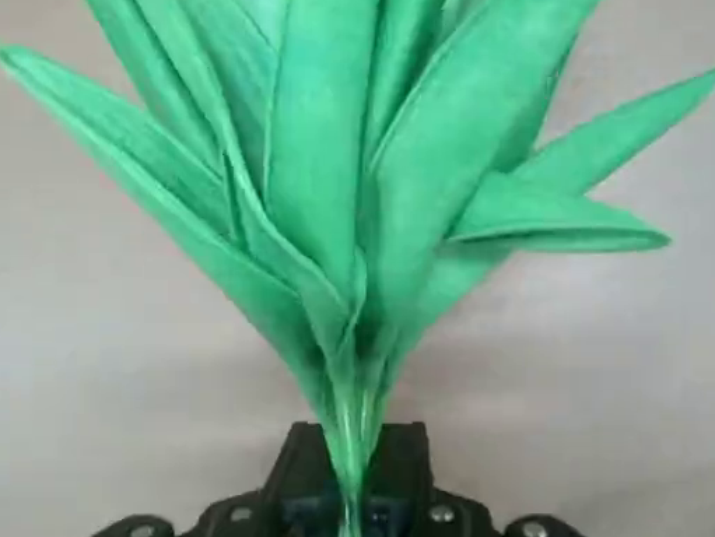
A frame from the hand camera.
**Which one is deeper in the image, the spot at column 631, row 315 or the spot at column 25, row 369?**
the spot at column 25, row 369

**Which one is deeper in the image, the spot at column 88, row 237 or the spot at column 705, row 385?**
the spot at column 88, row 237

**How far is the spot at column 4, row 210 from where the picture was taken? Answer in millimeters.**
296 mm

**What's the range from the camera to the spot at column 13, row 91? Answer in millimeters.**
301 mm

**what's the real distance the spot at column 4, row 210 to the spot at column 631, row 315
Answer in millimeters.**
323 mm

